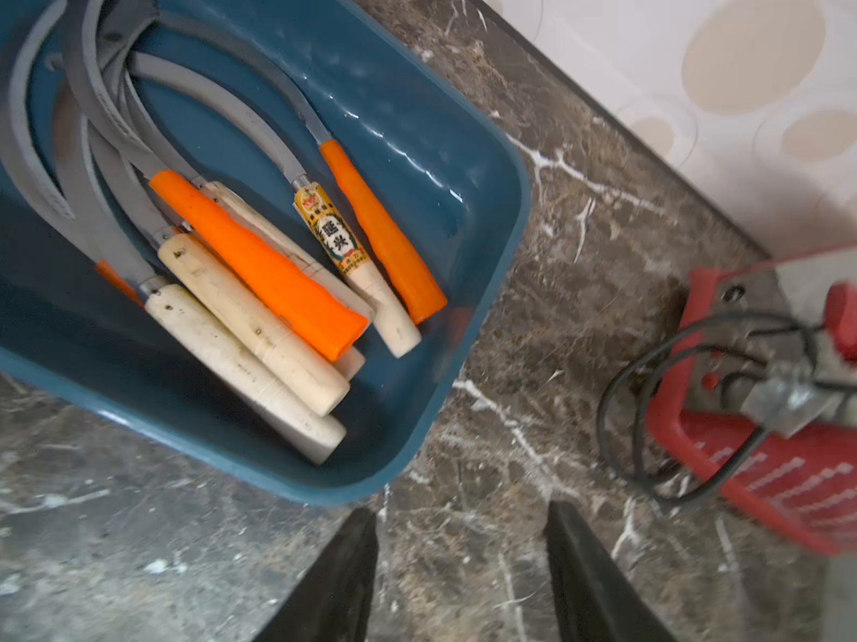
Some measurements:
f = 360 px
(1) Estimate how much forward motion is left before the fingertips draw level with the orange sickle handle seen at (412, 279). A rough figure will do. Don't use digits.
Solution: seven inches
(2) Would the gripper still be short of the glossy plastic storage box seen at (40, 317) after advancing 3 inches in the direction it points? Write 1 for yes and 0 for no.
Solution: 1
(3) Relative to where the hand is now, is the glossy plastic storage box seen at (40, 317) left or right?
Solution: left
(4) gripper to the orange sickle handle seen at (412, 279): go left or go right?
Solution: left
